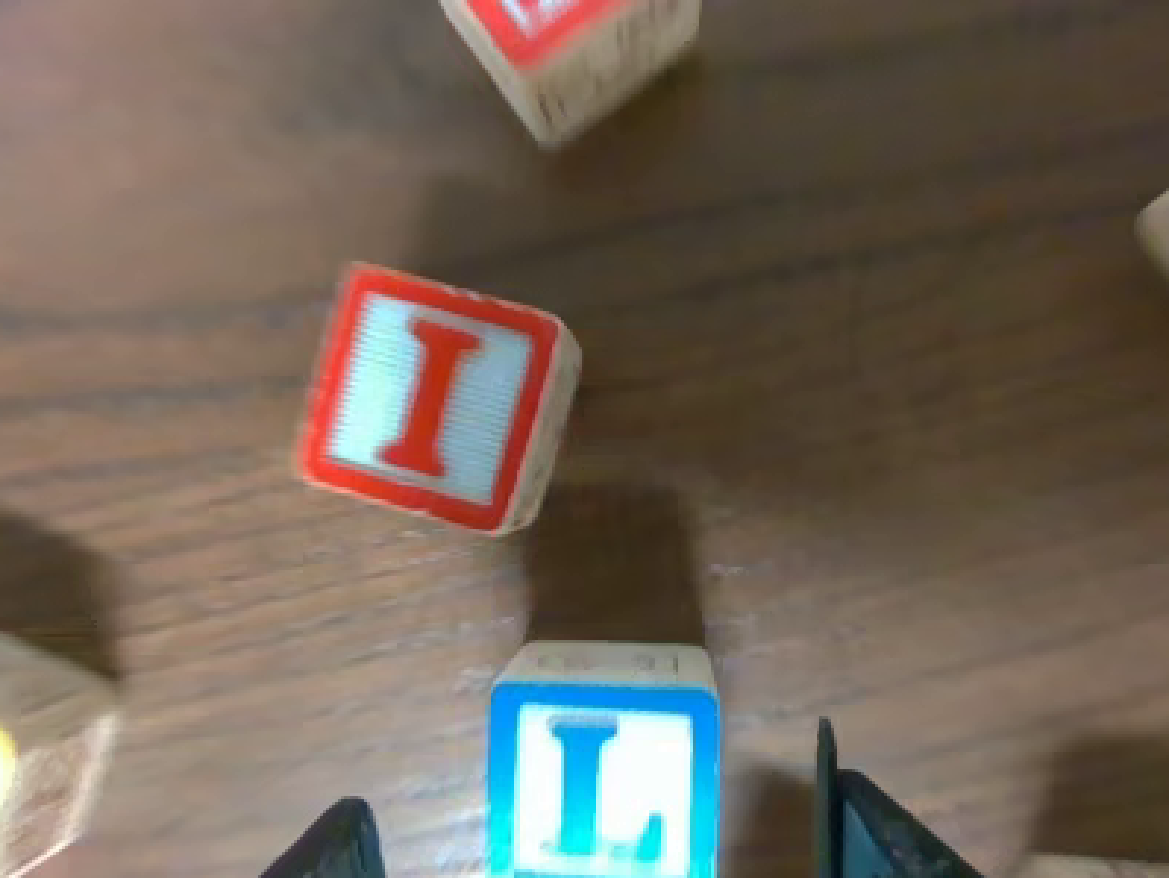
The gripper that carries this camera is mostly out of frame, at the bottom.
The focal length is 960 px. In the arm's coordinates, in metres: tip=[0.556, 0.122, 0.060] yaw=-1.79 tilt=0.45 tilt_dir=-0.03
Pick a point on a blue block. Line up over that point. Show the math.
Blue block: at (600, 750)
Where the gripper would land: (595, 798)
Offset right in the image ≈ 0.001 m
Offset up in the image ≈ 0.006 m
Image right, in the arm's axes = (cos(yaw), sin(yaw)) = (cos(-1.79), sin(-1.79)) = (-0.217, -0.976)
Image up, in the arm's axes = (-sin(yaw), cos(yaw)) = (0.976, -0.217)
Move = offset right × image right + offset up × image up = 0.001 × (-0.217, -0.976) + 0.006 × (0.976, -0.217) = (0.006, -0.002) m
Target = tip + move = (0.556, 0.122) + (0.006, -0.002) = (0.562, 0.120) m
Length of the move = √(0.006² + (-0.002)²) = 0.006 m
Already lined up (within 0.02 m)? 0.006 < 0.02, so yes
